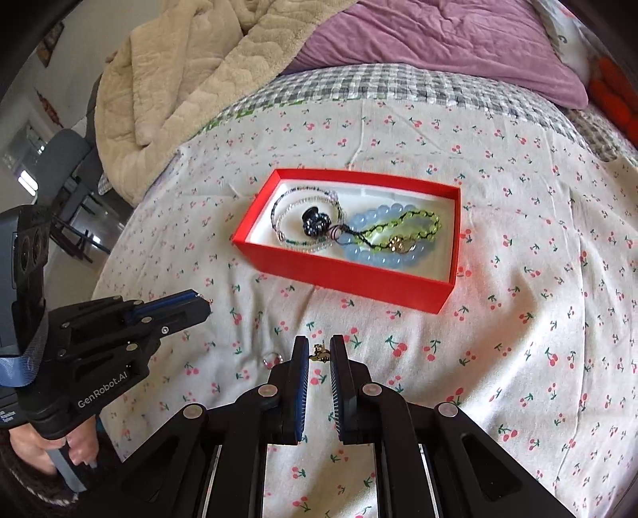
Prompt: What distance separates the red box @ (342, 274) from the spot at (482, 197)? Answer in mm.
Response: Looks like 179 mm.

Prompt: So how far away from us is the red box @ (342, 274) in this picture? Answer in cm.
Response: Roughly 18.3 cm from the viewpoint.

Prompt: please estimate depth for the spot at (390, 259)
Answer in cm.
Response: Maybe 17.5 cm.

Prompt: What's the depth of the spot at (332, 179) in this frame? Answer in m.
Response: I'd say 0.218 m.

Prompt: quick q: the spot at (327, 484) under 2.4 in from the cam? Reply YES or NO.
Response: NO

